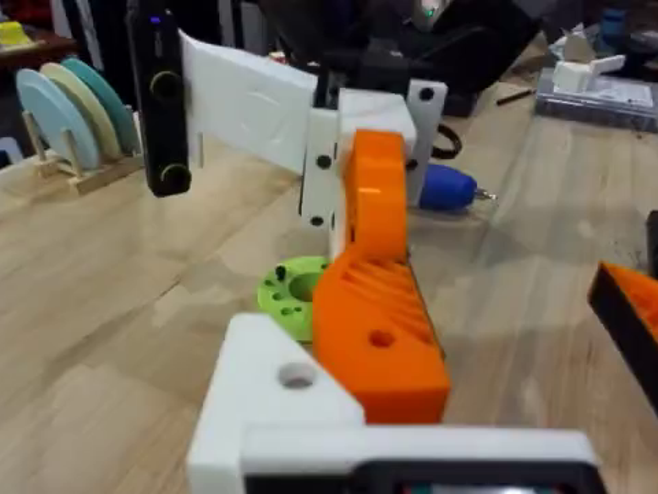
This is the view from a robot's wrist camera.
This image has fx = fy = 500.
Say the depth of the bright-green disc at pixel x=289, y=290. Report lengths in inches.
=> 16.3
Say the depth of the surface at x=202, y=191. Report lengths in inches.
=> 22.7
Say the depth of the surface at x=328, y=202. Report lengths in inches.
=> 10.8
